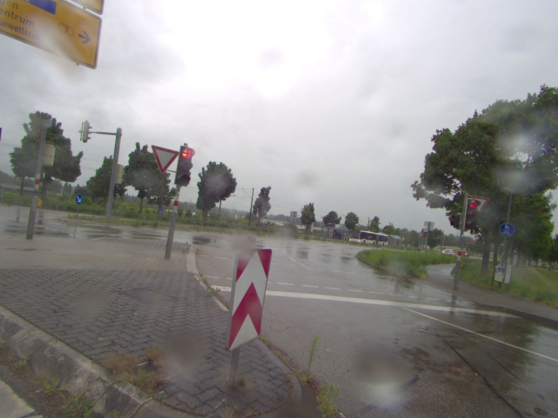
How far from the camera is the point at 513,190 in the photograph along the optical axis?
19693 millimetres

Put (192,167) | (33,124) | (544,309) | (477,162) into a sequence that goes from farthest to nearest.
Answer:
(33,124)
(477,162)
(544,309)
(192,167)

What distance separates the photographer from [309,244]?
3076 cm

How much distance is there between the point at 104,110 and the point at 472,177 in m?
16.1

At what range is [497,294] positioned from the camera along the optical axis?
540 inches

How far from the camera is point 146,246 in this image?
12098 mm

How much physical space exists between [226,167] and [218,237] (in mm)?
30836

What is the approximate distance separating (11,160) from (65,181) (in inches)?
207

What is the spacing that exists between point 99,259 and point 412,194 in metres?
18.0

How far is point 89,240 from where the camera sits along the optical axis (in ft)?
38.7

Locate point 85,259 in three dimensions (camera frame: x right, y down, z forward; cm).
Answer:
(-458, 115, 801)

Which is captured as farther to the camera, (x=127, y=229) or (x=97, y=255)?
(x=127, y=229)

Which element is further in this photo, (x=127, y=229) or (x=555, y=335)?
(x=127, y=229)

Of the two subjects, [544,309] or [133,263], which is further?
[544,309]

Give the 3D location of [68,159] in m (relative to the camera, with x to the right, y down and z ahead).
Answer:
(-23.75, -5.40, 38.28)

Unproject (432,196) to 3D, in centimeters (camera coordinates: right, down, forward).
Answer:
(914, -69, 2074)

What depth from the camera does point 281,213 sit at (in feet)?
9.32

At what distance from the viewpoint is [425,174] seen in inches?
836

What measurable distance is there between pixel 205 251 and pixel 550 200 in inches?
943

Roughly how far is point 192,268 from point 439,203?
16.7 m

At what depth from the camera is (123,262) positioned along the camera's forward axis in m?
8.49

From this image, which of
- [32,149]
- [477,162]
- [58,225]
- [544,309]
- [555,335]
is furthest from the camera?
[32,149]

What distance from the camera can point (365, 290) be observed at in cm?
1026
